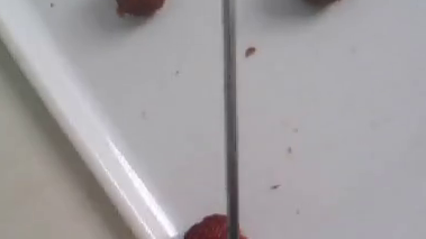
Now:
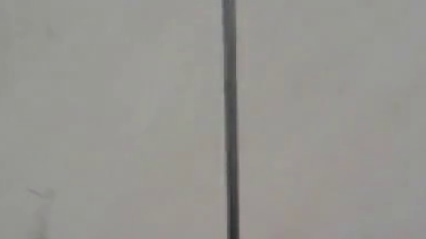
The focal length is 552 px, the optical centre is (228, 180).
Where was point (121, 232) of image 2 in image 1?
out of view
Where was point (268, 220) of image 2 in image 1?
out of view
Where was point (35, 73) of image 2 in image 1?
out of view
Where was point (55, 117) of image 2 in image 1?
out of view
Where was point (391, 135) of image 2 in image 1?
out of view
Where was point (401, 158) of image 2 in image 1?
out of view
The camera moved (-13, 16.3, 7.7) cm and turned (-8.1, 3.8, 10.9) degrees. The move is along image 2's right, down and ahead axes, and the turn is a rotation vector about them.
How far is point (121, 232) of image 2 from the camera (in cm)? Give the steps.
Same point in image 1: out of view, so can't triangulate
Estimated depth ≈ 24.1 cm
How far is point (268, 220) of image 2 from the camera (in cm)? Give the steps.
Same point in image 1: out of view, so can't triangulate
Estimated depth ≈ 23.6 cm
